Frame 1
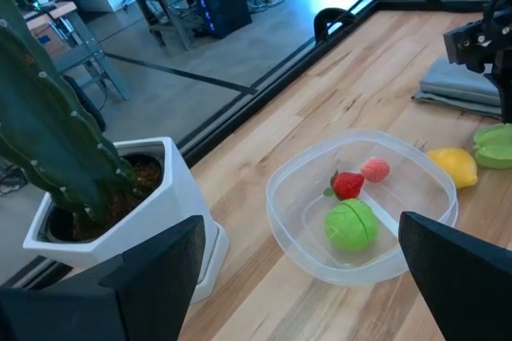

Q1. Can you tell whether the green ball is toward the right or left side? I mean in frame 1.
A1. right

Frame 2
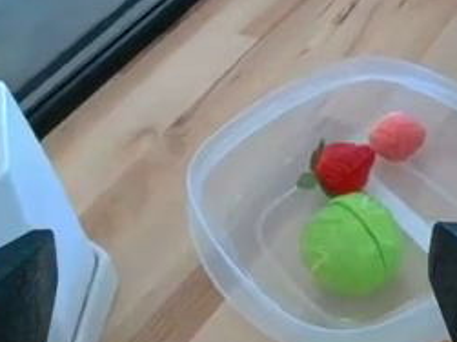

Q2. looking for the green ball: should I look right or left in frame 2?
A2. right

